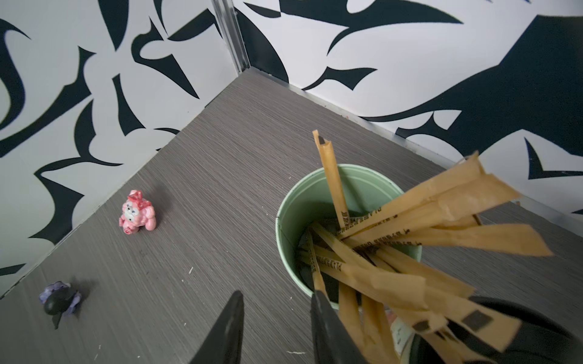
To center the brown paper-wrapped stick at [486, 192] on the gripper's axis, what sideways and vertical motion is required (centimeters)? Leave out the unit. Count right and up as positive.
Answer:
[9.9, 4.0]
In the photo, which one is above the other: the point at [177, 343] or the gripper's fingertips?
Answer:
the gripper's fingertips
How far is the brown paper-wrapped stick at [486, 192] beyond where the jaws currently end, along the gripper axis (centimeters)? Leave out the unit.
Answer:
2.4
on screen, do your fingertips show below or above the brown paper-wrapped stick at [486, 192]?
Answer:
below
